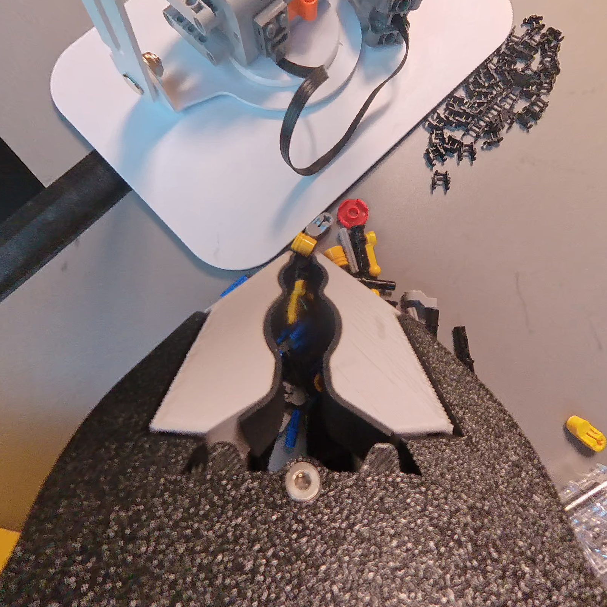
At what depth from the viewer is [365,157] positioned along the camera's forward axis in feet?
0.508

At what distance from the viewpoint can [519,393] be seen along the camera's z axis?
0.145 metres

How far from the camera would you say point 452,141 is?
0.513 ft

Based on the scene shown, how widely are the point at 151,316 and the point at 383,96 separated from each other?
16.8cm

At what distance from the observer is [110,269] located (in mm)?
157

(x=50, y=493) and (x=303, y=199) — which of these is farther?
(x=303, y=199)

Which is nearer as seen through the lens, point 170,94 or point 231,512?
point 231,512

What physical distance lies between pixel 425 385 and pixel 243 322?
54 mm

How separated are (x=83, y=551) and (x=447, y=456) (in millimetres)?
62

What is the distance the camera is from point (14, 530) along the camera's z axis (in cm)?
14.6

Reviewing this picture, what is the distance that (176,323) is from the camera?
0.505ft

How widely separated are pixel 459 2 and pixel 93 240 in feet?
0.787

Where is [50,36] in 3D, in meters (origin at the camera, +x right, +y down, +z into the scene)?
(-0.147, -0.156, 0.171)

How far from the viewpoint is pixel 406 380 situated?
76 millimetres

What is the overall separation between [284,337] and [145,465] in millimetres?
88

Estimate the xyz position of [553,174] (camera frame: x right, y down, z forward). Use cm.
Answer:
(13.2, -6.8, 15.5)

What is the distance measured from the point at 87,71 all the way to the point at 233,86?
8.4 cm

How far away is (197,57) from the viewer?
0.157 metres

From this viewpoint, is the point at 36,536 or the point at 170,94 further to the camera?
the point at 170,94

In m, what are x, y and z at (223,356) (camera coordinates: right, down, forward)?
(-0.021, 0.014, 0.083)

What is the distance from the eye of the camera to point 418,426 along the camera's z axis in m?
0.066
